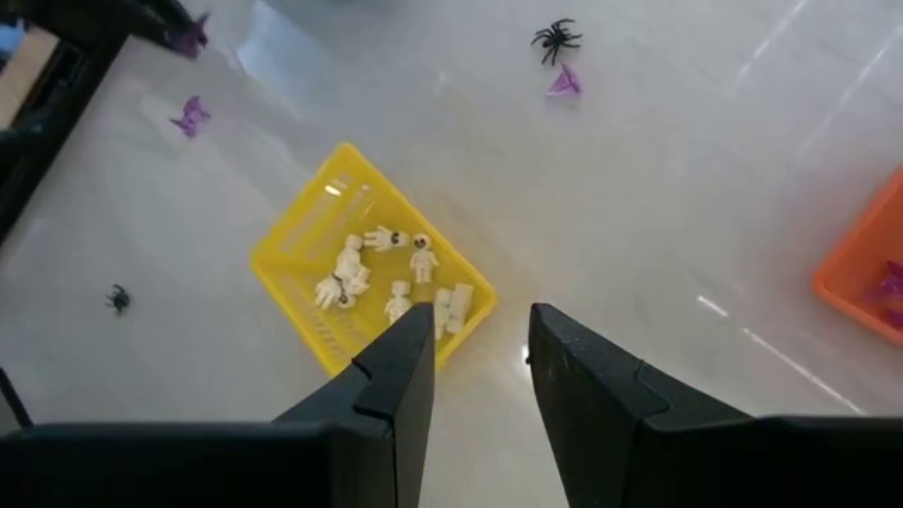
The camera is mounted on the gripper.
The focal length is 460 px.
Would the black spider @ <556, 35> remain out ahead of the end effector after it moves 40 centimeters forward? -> no
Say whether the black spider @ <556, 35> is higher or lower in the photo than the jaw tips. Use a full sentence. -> In the photo, the black spider @ <556, 35> appears higher than the jaw tips.
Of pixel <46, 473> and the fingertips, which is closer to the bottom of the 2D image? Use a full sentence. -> Pixel <46, 473> is nearer the bottom of the 2D image than the fingertips.
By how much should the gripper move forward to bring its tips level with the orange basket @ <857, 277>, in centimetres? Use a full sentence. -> The along-axis distance from the fingertips to the orange basket @ <857, 277> works out to 12.4 centimeters.
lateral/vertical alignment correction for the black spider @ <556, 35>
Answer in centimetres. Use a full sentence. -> The end effector points straight at the black spider @ <556, 35> after shifting 6.4 centimeters to the right and 8.5 centimeters up.
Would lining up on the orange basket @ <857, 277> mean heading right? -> yes
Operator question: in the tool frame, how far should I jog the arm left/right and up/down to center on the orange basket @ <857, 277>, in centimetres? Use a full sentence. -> The in-plane displacement from the gripper axis to the orange basket @ <857, 277> amounts to 20.4 centimeters to the right and 4.1 centimeters down.
